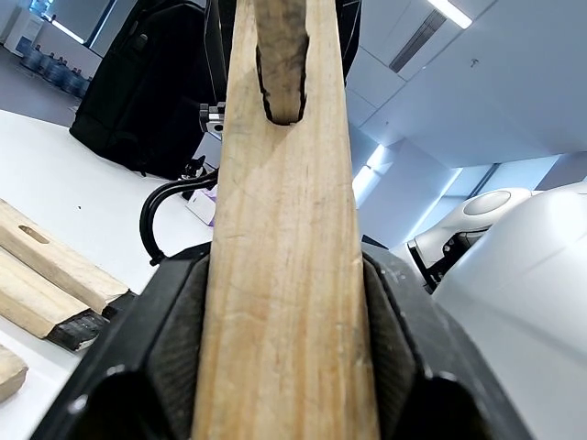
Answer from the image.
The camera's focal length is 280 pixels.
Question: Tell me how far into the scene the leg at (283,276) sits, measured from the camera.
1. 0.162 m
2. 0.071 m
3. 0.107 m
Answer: 2. 0.071 m

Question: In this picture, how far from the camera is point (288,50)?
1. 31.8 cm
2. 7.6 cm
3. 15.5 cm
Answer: 2. 7.6 cm

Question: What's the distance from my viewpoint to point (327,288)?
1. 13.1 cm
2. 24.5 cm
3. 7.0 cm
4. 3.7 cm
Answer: 3. 7.0 cm

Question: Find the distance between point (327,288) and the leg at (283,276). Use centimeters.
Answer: 1.2 cm.

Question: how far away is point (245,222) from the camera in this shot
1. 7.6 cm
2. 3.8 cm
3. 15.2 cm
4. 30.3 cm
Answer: 1. 7.6 cm

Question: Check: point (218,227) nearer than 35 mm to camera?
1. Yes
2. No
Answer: 2. No

